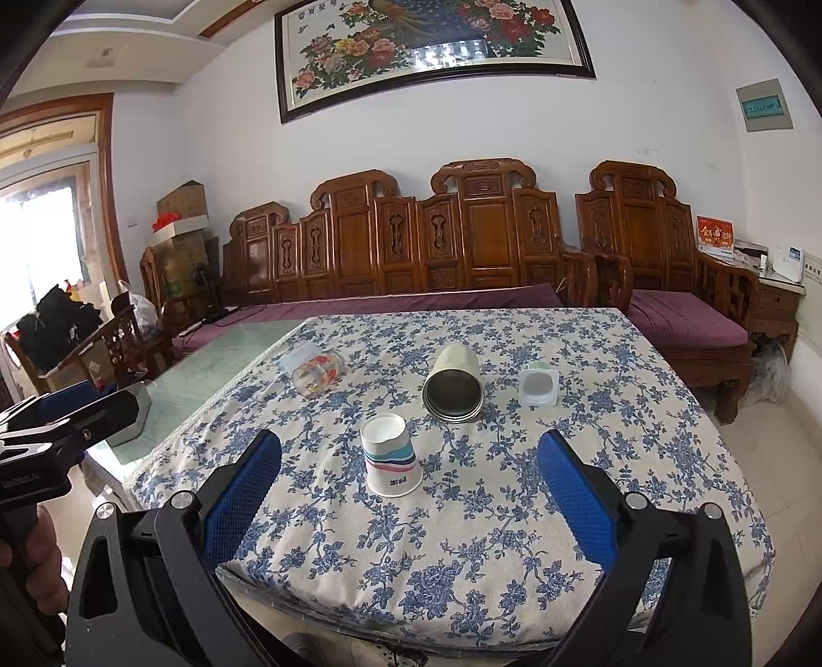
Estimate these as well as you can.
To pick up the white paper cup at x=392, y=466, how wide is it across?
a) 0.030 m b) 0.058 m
b) 0.058 m
